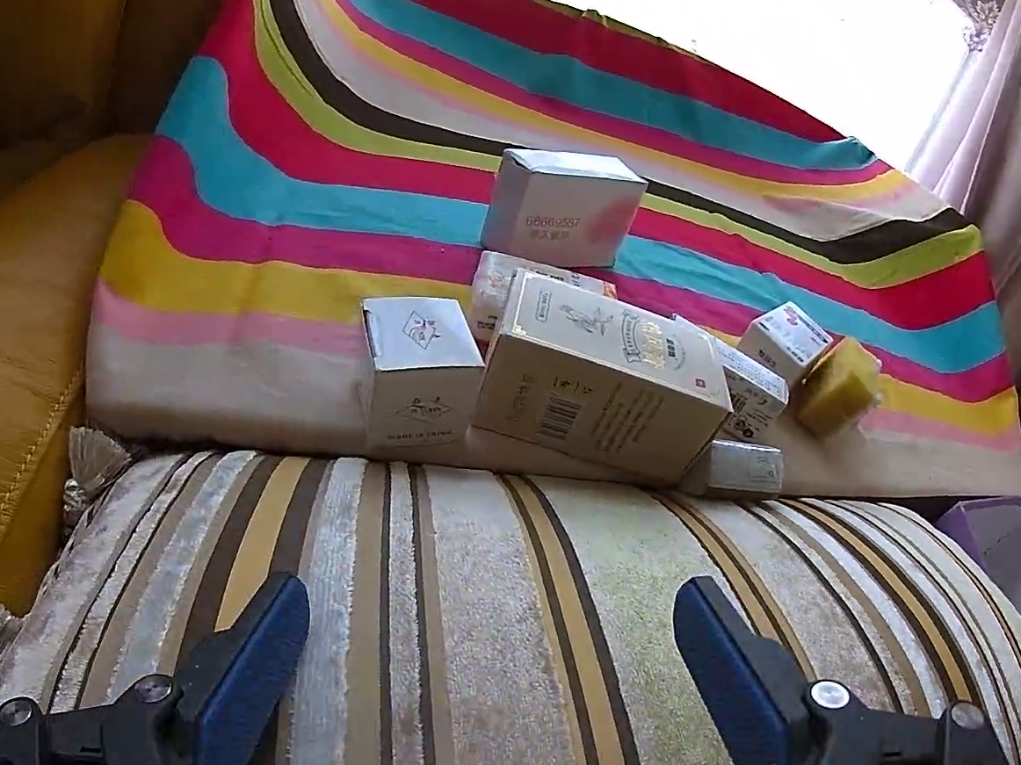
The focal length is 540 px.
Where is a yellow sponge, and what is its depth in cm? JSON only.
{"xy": [836, 386], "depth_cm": 26.0}
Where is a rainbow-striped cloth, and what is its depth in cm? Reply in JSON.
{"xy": [341, 194], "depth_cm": 32.6}
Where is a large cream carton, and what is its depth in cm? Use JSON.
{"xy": [599, 386], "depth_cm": 19.9}
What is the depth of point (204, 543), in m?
0.139
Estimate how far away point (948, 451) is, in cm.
34.2
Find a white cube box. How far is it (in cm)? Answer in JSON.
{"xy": [420, 370], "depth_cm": 18.2}
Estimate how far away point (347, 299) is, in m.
0.258
